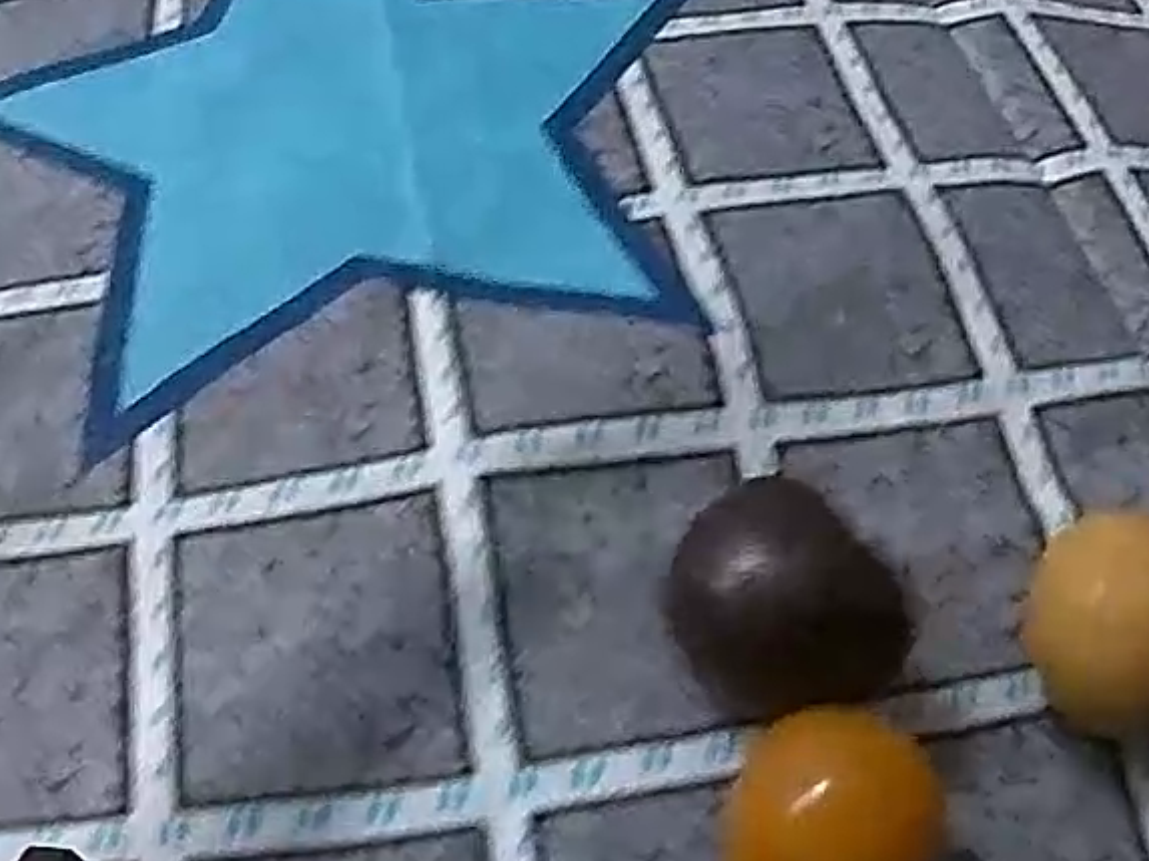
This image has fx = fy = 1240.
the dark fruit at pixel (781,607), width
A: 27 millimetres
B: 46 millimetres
A: 27 millimetres
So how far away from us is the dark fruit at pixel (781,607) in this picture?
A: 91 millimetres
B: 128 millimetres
B: 128 millimetres
